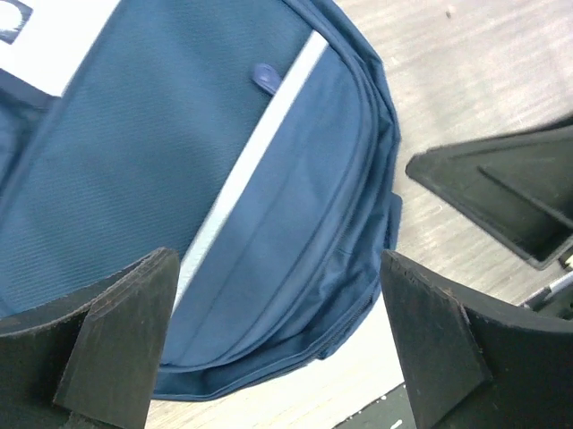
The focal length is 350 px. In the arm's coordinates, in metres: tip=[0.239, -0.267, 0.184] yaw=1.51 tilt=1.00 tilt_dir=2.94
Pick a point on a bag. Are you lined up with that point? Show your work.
Bag: at (224, 179)
Spot straight below the gripper: (252, 257)
Gap right in the picture: about -0.019 m
Gap up in the picture: about 0.049 m
Picture right, in the arm's axes = (cos(yaw), sin(yaw)) = (cos(1.51), sin(1.51)) = (0.061, 0.998)
Picture up, in the arm's axes = (-sin(yaw), cos(yaw)) = (-0.998, 0.061)
Move = gap right * picture right + gap up * picture up = -0.019 * (0.061, 0.998) + 0.049 * (-0.998, 0.061) = (-0.050, -0.016) m
Goal = tip + move = (0.239, -0.267) + (-0.050, -0.016) = (0.189, -0.283) m
Length of the move = sqrt((-0.050)^2 + (-0.016)^2) = 0.052 m
Lined up (within 0.02 m)? 0.052 >= 0.02, so no
